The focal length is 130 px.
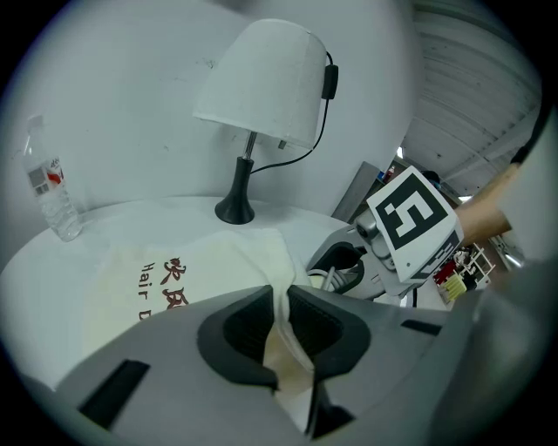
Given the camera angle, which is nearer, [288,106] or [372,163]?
[288,106]

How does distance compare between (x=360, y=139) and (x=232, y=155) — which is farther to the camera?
(x=360, y=139)

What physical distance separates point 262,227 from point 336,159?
1.743 ft

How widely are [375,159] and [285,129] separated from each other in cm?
116.7

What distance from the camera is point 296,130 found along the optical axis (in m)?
0.14

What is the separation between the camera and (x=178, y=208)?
0.26 meters

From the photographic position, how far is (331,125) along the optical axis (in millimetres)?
423

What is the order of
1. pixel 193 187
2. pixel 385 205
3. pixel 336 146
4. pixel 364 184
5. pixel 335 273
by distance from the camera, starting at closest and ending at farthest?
pixel 385 205 → pixel 335 273 → pixel 193 187 → pixel 336 146 → pixel 364 184

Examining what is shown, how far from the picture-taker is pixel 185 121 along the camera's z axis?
200 millimetres

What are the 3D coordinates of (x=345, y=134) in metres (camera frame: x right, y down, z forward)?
(0.308, -0.410, 0.501)

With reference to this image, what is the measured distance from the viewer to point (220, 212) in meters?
0.29

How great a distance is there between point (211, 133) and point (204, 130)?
0.060 ft

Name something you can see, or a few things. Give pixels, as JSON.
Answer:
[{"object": "bag", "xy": [201, 280]}]

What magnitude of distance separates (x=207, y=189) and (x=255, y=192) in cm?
15.8

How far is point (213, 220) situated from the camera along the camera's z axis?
27.6 centimetres

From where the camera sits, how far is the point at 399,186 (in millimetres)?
96

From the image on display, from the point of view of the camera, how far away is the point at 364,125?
1.713ft

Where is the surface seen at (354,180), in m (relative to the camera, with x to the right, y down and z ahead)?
(0.548, -0.308, 0.855)
